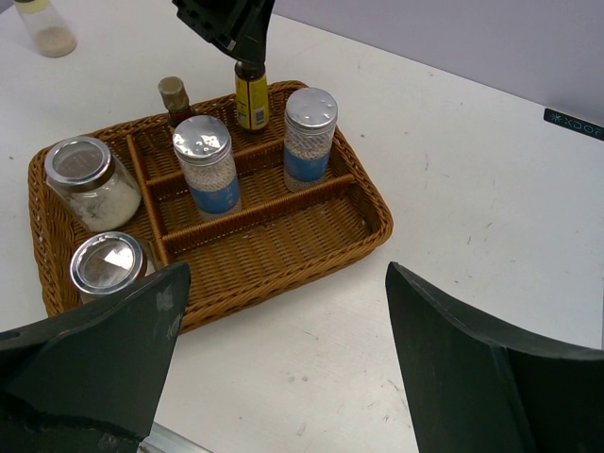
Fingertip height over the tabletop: 12 inches
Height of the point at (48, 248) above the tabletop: 2 inches
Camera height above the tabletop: 18 inches
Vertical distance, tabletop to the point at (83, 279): 4 inches
